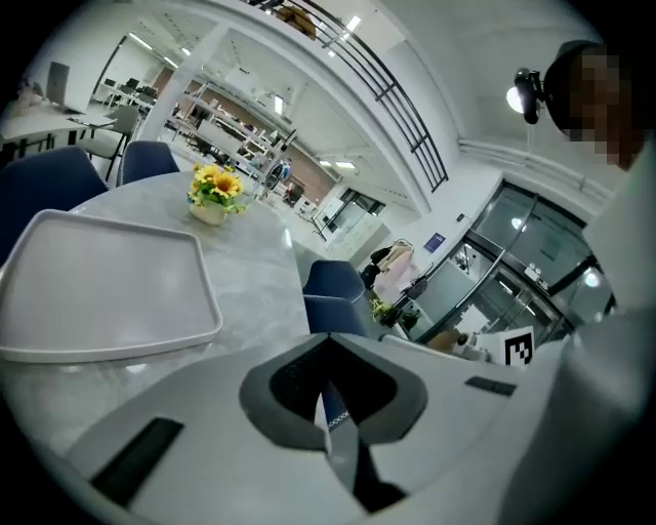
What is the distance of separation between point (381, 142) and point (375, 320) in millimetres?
3411

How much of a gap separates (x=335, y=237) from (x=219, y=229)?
15.465 feet

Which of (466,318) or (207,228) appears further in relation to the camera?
(466,318)

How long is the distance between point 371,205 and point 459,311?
164.51 inches

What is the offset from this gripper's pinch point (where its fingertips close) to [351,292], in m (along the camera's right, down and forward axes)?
(0.113, 0.121, 0.668)

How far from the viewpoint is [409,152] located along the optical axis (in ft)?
8.055

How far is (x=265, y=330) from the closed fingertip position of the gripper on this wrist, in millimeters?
267

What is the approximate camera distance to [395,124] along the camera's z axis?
88.53 inches

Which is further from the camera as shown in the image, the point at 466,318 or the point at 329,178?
the point at 329,178

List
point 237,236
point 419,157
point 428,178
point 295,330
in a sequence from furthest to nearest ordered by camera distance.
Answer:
point 428,178
point 419,157
point 237,236
point 295,330

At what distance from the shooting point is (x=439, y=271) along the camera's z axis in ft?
9.787

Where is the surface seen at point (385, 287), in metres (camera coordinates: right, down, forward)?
(1.282, 0.631, 3.247)

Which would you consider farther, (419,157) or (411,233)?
(411,233)

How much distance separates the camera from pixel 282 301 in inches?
16.52

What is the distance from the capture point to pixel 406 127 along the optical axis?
2.313m

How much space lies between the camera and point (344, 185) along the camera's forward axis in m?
5.439

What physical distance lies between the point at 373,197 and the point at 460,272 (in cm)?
352.3

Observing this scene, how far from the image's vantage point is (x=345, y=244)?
4520 millimetres

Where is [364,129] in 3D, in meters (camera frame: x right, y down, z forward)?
(0.612, -2.150, 2.094)

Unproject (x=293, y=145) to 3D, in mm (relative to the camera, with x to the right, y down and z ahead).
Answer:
(-1142, -3855, 4479)

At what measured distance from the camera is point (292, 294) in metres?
0.478

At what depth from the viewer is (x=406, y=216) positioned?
3.856m

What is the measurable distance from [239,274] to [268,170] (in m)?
2.466

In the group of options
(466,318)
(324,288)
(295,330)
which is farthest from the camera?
(466,318)

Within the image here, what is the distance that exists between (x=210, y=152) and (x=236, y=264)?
5020 millimetres

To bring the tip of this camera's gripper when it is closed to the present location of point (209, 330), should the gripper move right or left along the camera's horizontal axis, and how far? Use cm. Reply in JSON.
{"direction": "left", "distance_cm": 20.7}

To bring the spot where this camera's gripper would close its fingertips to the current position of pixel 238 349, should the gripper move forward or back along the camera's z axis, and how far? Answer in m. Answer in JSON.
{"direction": "forward", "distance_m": 0.125}
